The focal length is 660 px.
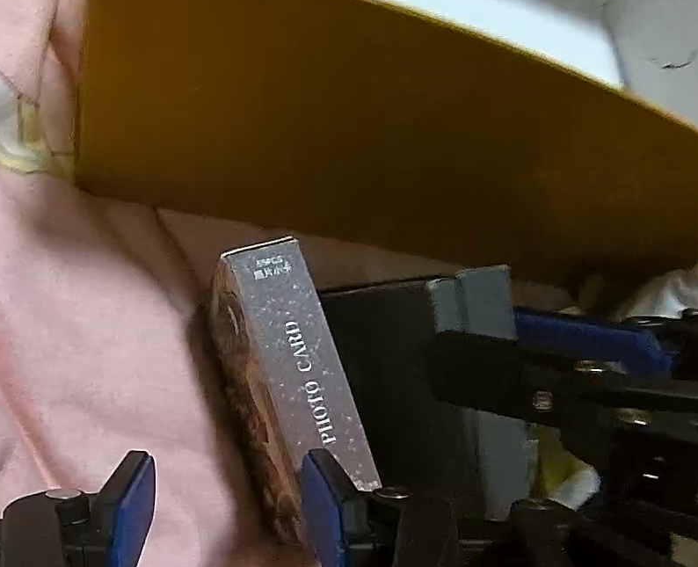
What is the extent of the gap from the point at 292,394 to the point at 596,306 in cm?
14.9

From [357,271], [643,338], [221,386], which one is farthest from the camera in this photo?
[357,271]

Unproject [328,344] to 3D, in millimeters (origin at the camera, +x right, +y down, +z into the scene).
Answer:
(-6, 17, 186)

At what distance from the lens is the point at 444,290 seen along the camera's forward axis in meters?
0.181

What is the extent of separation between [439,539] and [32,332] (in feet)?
0.448

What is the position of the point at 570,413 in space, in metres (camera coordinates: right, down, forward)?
(0.048, 0.027, 0.134)

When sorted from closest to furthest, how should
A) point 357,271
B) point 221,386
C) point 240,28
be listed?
point 240,28 → point 221,386 → point 357,271

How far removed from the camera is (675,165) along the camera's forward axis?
19.7 centimetres

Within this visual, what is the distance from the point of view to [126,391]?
0.617 ft

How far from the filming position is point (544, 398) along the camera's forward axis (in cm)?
14.3

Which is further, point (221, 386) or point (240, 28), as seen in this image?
point (221, 386)

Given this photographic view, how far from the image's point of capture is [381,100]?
0.177 metres

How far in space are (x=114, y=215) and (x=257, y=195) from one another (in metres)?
0.050

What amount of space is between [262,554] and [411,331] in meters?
0.083

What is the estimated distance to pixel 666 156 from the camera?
19.4 centimetres

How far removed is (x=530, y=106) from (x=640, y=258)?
113 millimetres

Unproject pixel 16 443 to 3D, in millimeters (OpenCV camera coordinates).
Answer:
(-87, 43, 155)

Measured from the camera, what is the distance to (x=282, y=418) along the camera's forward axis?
0.175 metres

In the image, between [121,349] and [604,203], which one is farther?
[604,203]

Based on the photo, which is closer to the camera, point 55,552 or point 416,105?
point 55,552

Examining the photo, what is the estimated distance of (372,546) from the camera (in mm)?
101

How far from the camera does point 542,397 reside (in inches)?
5.63

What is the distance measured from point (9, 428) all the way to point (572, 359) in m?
0.142
